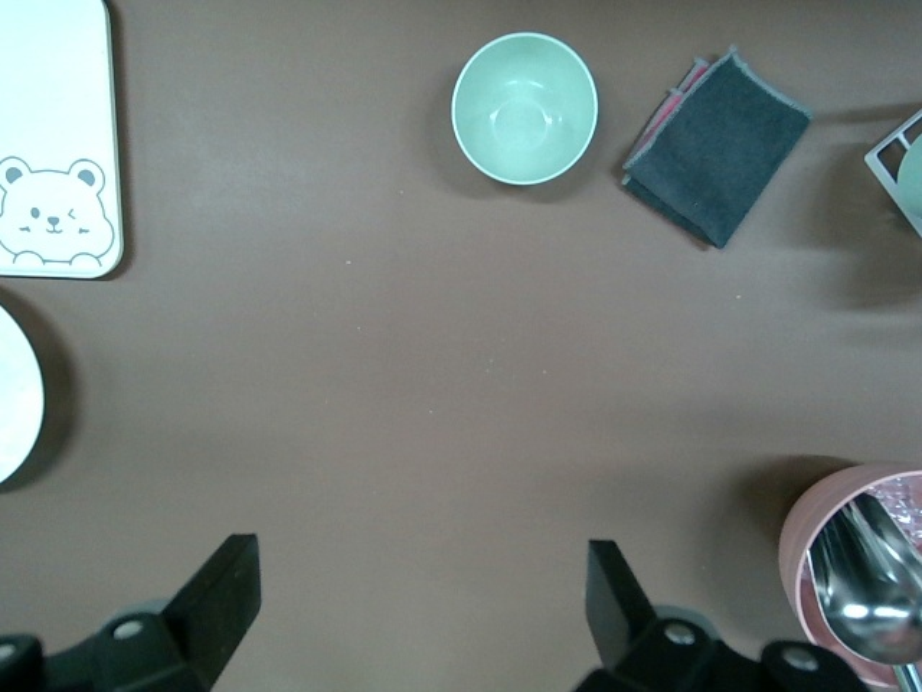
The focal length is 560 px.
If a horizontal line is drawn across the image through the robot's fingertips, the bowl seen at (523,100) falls above it.
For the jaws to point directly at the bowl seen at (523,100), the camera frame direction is up.
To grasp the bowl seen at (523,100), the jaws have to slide right.
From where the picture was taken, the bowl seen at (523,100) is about 19.3 in away.
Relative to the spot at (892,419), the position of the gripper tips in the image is lower.
